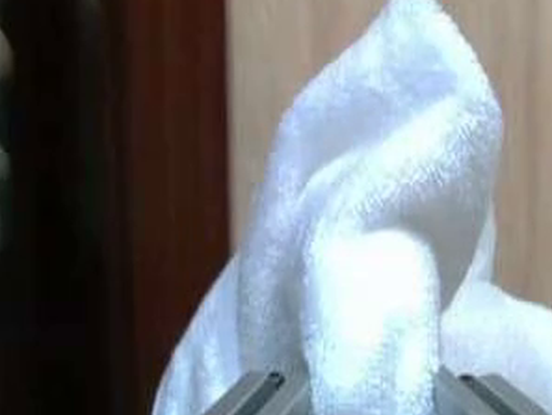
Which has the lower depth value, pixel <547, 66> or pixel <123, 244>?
Pixel <123, 244>.
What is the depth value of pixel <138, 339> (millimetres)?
342 mm.
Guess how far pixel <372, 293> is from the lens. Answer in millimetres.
155 mm.
